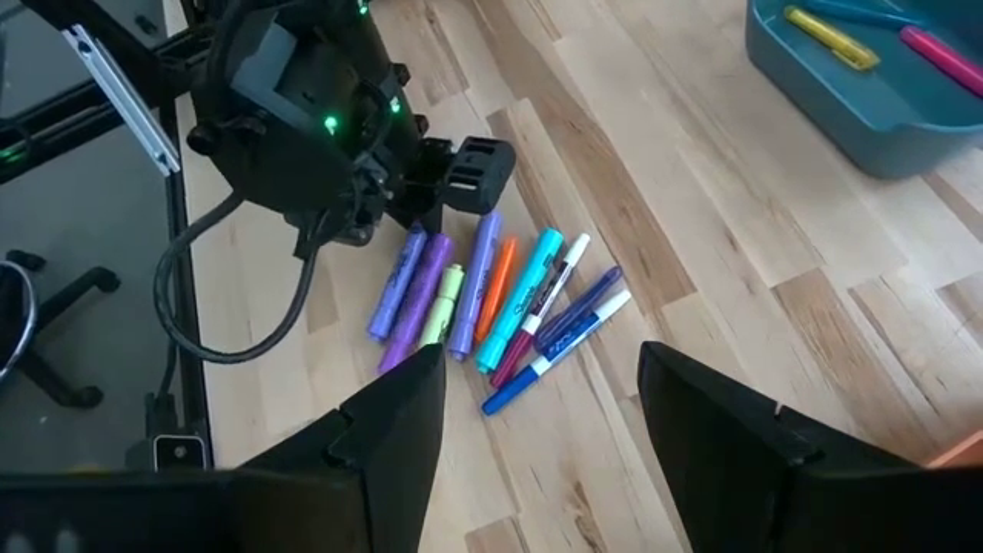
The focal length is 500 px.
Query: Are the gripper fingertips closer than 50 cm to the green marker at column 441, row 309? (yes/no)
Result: yes
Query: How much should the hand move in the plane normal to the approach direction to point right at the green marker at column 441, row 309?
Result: 5.7 cm left / 10.4 cm down
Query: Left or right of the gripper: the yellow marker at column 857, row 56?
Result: right
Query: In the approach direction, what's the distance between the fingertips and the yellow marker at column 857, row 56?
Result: 33.1 cm
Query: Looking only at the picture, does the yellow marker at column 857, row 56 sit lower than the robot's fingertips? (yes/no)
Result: no
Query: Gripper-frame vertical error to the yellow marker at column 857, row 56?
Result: 8.3 cm up
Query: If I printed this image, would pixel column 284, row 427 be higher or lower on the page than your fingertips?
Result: lower
